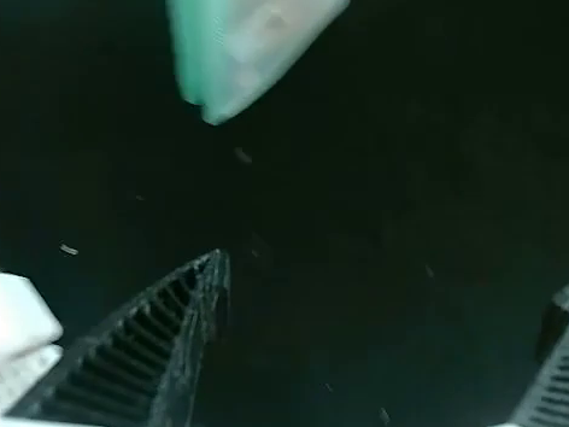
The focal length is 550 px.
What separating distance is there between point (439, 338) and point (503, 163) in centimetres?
11.1

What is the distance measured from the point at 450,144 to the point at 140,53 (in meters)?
0.211

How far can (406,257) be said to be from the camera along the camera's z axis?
327mm

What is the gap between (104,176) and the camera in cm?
34.4

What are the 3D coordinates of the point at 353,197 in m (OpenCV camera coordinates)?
(0.042, -0.010, 0.336)

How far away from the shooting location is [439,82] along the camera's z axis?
1.151 ft

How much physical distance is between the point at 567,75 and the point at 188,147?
24.0cm

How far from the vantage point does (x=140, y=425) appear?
0.274ft

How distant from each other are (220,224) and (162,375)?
0.242 meters

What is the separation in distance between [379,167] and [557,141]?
10.6 cm

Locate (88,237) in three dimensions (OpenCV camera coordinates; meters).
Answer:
(-0.122, 0.015, 0.337)

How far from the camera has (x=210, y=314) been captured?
0.396 ft

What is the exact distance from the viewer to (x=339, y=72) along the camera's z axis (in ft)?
1.161

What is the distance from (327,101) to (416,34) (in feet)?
0.248

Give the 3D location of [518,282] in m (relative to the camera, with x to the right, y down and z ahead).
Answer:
(0.132, 0.039, 0.323)

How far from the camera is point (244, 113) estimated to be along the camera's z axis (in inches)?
13.71

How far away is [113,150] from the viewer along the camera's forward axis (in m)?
0.347

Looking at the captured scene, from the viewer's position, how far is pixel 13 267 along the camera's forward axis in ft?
1.099
